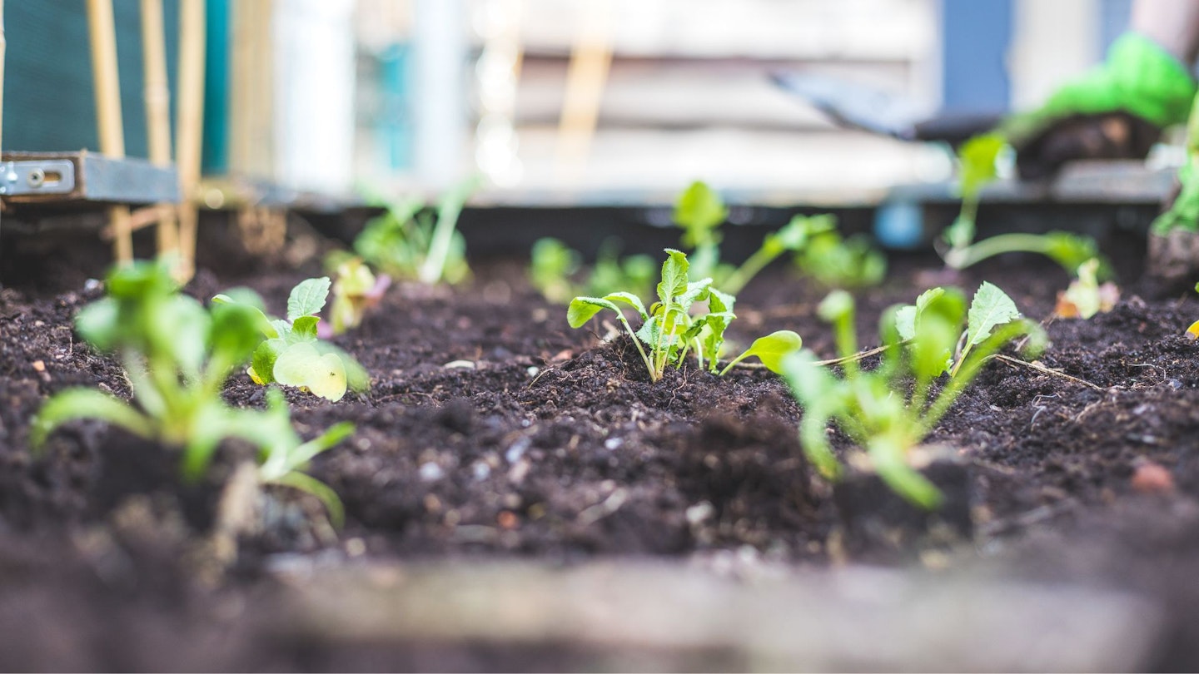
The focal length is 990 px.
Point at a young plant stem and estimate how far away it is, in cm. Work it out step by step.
Position in the image: (997, 249)
Edges: (945, 258), (1047, 240)
Span in pixels = sqrt((1047 - 945)^2 + (258 - 240)^2) = 104 px
Physical span: about 7.1 cm
Distance from the camera = focal length * physical span / span in pixels = 990 * 7.1 / 104 = 67.6 cm
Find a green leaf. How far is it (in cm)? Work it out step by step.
Position in the image: (814, 407)
Edges: (803, 350), (830, 478)
Span in pixels = sqrt((830 - 803)^2 + (478 - 350)^2) = 131 px
Physical span: about 4.1 cm
Distance from the camera = focal length * physical span / span in pixels = 990 * 4.1 / 131 = 31.0 cm
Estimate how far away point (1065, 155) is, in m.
0.674
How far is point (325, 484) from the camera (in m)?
0.314
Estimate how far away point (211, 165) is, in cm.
82.8
